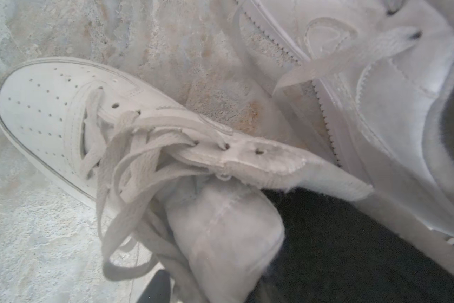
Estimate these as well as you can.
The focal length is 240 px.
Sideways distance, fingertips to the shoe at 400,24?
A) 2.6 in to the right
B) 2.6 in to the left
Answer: A)
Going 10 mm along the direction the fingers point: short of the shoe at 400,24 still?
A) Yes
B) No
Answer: A)
